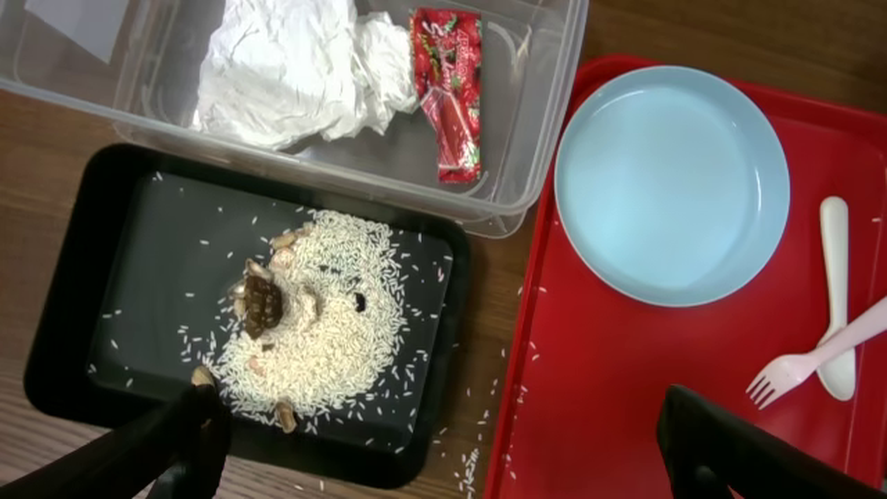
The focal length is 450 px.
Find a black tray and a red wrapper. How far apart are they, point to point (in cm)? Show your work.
Black tray: at (125, 236), depth ≈ 33.5 cm
Red wrapper: at (451, 90), depth ≈ 33.8 cm
Gap in the image plane ≈ 26.8 cm
Depth gap = 33.8 - 33.5 = 0.3 cm
Distance = √(gap in the image plane² + depth gap²) = √(26.8² + 0.3²) = 26.8 cm
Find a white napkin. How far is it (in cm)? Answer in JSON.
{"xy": [298, 76], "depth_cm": 32.8}
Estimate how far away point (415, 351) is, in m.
0.341
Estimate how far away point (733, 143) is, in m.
0.360
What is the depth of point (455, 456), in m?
0.340
